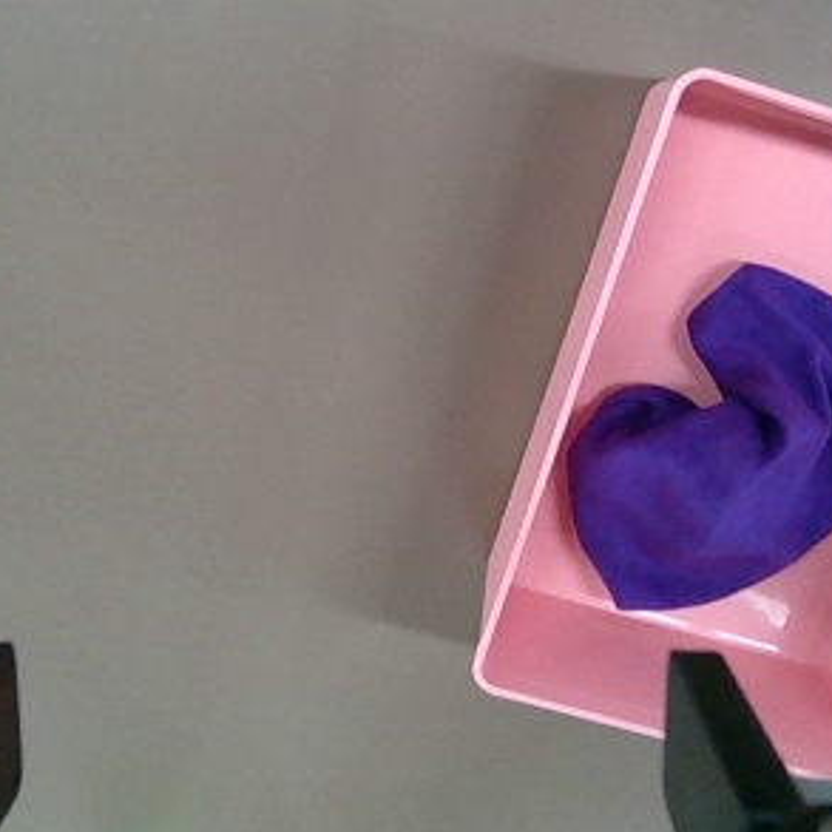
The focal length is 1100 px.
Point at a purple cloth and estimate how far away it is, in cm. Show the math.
Location: (694, 498)
Edge pixels: (670, 389), (818, 542)
Apparent span = √((818 − 670)² + (542 − 389)²) = 213 px
True span ≈ 12.0 cm
Distance from the camera = focal length × true span ÷ apparent span = 1100 × 12.0 ÷ 213 = 62.0 cm
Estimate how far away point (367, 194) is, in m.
0.59
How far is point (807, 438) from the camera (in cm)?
56.7
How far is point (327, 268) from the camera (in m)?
0.60
